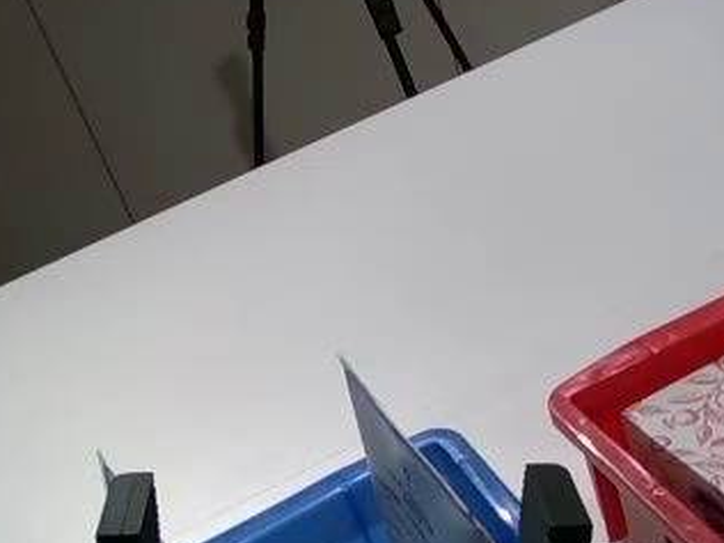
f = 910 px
Question: How far does the camera sit from the spot at [715, 140]? Give it in cm. Answer in JSON.
Answer: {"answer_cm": 70.9}

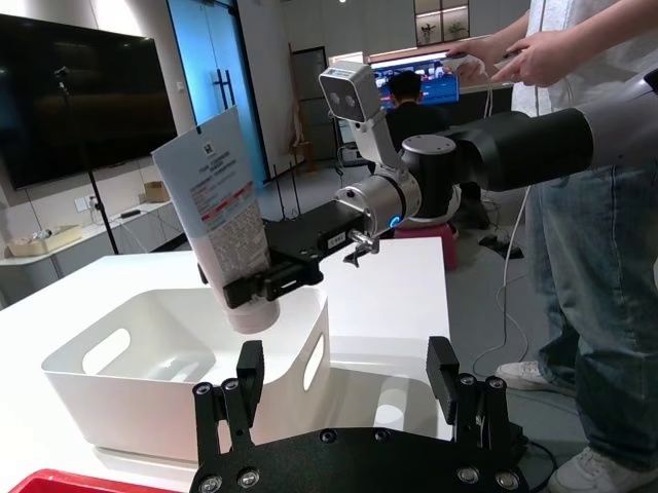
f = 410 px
Question: How far does the camera sit from the spot at [492, 144]? Give it in cm. Answer in JSON.
Answer: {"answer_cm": 41.2}

